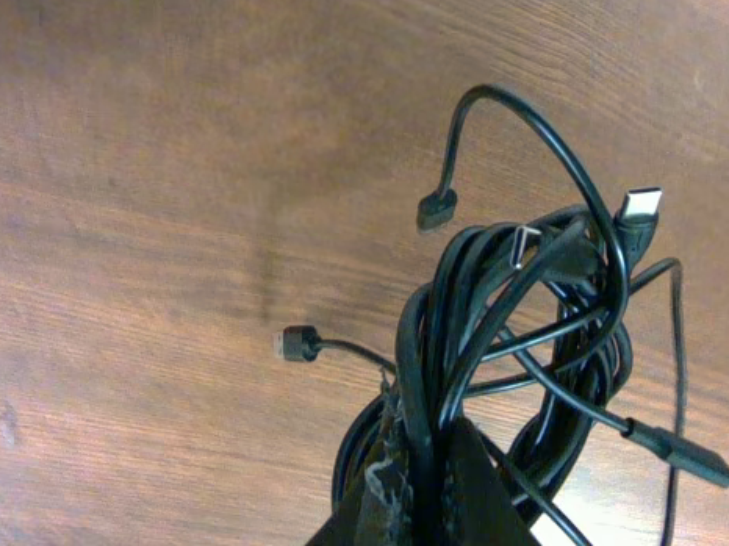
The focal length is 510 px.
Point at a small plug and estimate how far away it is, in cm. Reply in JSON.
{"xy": [294, 343], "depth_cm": 24.3}
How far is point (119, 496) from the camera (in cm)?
21.6
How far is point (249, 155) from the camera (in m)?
0.24
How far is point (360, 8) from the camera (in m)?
0.27
